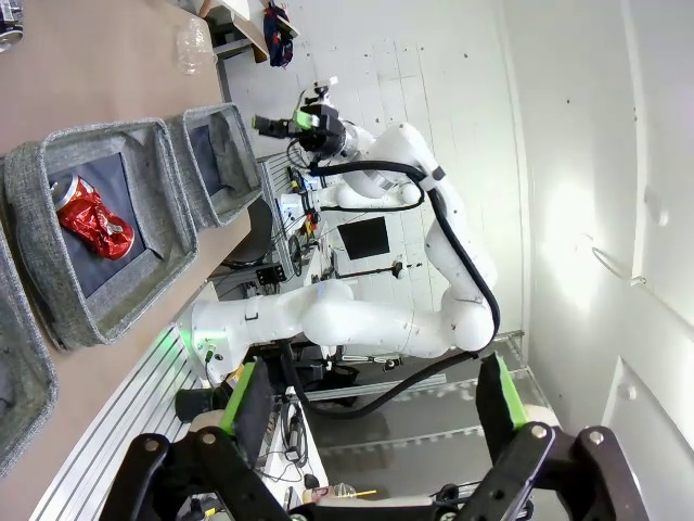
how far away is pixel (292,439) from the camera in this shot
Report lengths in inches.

Its depth is about 45.3 inches.

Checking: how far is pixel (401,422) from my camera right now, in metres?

It's 3.426 metres away.

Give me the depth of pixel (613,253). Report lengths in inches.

The camera is 84.6 inches from pixel (613,253).

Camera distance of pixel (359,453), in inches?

Around 127.8 inches.

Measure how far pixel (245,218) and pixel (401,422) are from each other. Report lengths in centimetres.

Roughly 296.0 centimetres in a straight line.

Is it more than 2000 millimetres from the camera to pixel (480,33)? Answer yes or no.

yes

